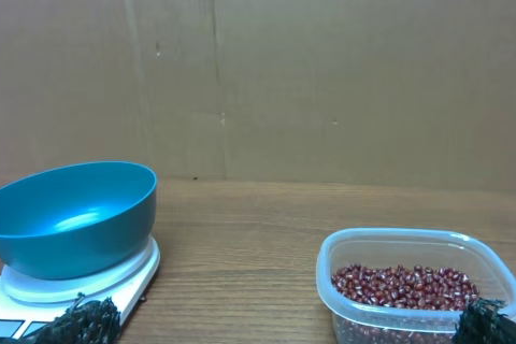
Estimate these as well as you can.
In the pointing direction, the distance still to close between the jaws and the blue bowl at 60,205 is 294 millimetres.
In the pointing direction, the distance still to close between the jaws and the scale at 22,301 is 175 millimetres.
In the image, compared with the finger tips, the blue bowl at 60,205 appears higher.
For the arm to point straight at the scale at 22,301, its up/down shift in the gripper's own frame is 154 millimetres down.
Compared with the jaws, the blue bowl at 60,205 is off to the left.
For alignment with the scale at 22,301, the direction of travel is left.
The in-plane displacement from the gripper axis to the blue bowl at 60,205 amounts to 275 millimetres left and 115 millimetres down.
